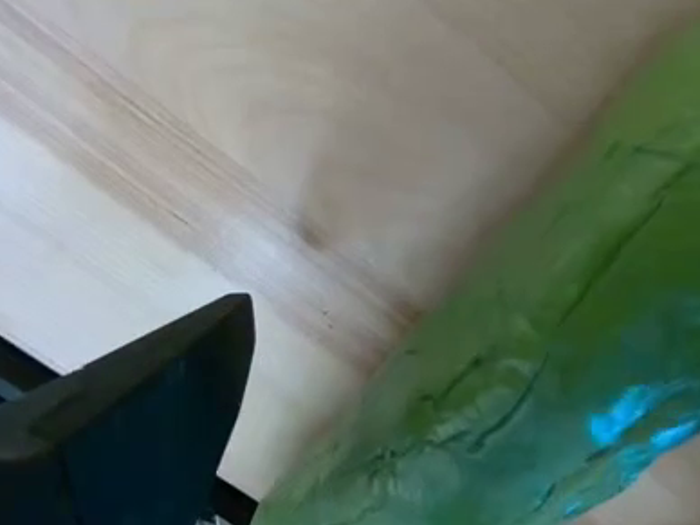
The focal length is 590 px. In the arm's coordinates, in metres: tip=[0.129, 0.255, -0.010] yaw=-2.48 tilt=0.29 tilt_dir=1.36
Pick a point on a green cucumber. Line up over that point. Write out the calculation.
Green cucumber: pixel (634, 271)
Going straight down, the gripper lands at: (471, 314)
Gap right in the image ≈ 0.021 m
Gap up in the image ≈ 0.030 m
Image right, in the arm's axes = (cos(yaw), sin(yaw)) = (cos(-2.48), sin(-2.48)) = (-0.789, -0.614)
Image up, in the arm's axes = (-sin(yaw), cos(yaw)) = (0.614, -0.789)
Move = gap right × image right + gap up × image up = 0.021 × (-0.789, -0.614) + 0.030 × (0.614, -0.789) = (0.002, -0.037) m
Target = tip + move = (0.129, 0.255) + (0.002, -0.037) = (0.131, 0.218) m
Distance to move = √(0.002² + (-0.037)²) = 0.037 m
Lined up already (within 0.02 m)? 0.037 ≥ 0.02, so no
